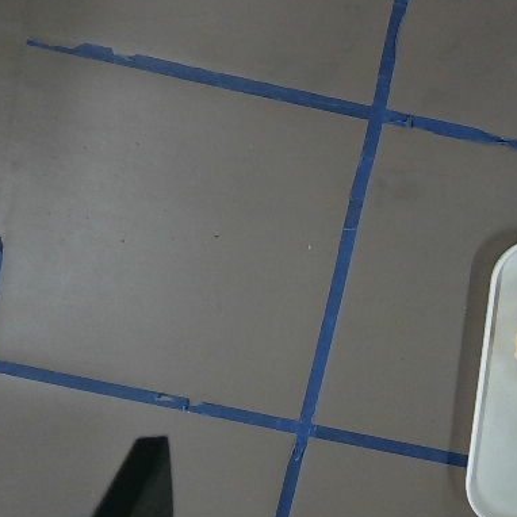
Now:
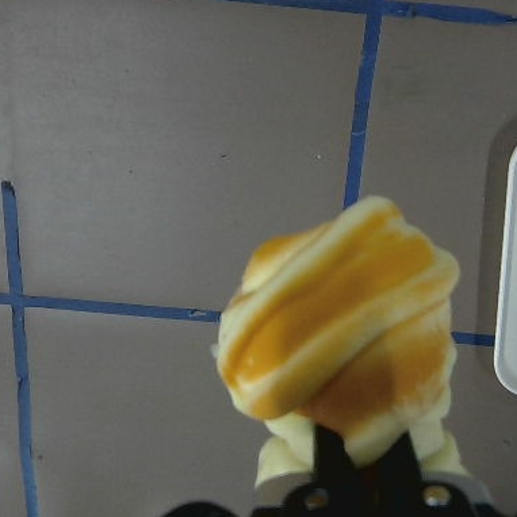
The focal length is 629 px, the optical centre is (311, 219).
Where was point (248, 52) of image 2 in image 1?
[255, 140]
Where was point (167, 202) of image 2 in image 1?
[153, 276]
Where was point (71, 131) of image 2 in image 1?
[72, 195]
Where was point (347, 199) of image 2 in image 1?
[331, 292]
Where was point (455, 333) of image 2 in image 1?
[430, 449]
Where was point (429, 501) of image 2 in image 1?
on the gripper
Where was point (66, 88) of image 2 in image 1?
[77, 153]
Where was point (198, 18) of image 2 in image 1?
[213, 104]
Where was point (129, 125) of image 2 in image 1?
[130, 195]
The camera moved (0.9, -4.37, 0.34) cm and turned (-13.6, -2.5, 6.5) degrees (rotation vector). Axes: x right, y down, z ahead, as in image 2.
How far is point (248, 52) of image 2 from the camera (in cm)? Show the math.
Same point in image 1: (255, 140)
Lens distortion: small
Corrected for the turn = (255, 140) rotated by (13.6, 2.5, -6.5) degrees = (262, -13)
Shift in y = -13 - 52 = -65 px
Pixels from centre = -13 - 219 = -232 px
Depth = (focal length * move down - pixels from centre * move ahead) / shift = (629 * (-4.37) - (-232) * 0.34) / (-65) = (-2748.73 - (-78.88)) / (-65) = -2669.85 / (-65) = 41.1 cm
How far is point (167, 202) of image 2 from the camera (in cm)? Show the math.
Same point in image 1: (153, 276)
Lens distortion: small
Corrected for the turn = (153, 276) rotated by (13.6, 2.5, -6.5) degrees = (180, 142)
Shift in y = 142 - 202 = -60 px
Pixels from centre = 142 - 219 = -77 px
Depth = (focal length * move down - pixels from centre * move ahead) / shift = (629 * (-4.37) - (-77) * 0.34) / (-60) = (-2748.73 - (-26.18)) / (-60) = -2722.55 / (-60) = 45.4 cm
